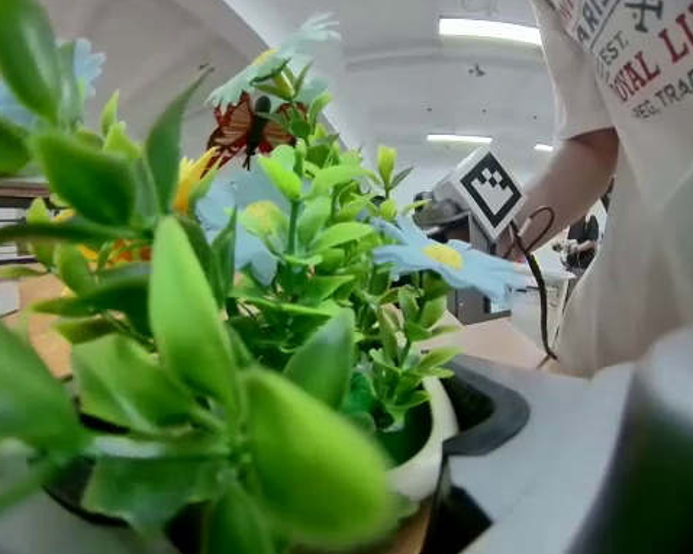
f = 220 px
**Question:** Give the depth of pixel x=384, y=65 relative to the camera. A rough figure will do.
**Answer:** 2.2 m

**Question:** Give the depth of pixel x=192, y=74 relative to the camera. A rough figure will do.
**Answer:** 2.0 m

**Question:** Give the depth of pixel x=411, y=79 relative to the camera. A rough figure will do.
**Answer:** 2.5 m

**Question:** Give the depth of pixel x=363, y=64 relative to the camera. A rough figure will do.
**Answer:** 2.2 m

